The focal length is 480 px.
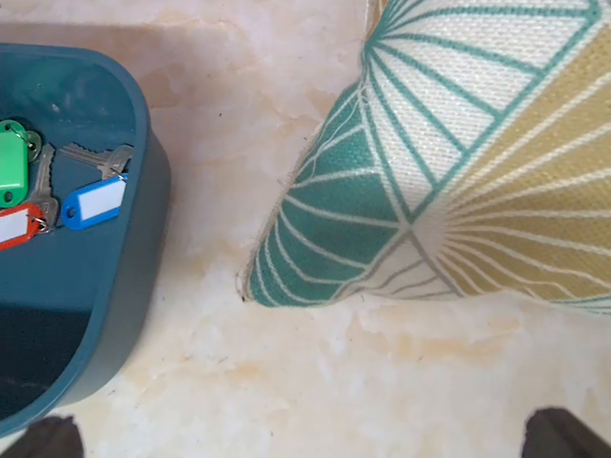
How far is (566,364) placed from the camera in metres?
0.235

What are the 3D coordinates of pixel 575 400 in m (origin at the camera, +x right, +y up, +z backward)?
(0.124, -0.072, -0.231)

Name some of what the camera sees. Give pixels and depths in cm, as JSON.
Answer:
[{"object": "table", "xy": [348, 351], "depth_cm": 24.6}]

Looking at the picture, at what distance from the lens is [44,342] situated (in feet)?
0.854

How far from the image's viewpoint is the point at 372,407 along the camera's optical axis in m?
0.238

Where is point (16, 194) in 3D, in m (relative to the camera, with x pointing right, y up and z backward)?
(-0.171, 0.020, -0.280)

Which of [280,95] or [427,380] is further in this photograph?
[280,95]

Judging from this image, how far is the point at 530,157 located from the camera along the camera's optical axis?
0.451ft

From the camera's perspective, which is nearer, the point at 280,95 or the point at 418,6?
the point at 418,6

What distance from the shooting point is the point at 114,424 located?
24.8 cm

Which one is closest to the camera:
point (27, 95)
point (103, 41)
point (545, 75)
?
point (545, 75)

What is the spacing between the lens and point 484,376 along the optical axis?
237 millimetres

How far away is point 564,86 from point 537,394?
0.503ft

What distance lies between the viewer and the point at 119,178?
275 mm

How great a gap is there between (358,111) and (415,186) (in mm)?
30

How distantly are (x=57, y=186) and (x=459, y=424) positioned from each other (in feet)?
0.820

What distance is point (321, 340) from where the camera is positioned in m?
0.249

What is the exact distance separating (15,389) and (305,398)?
14.8 cm
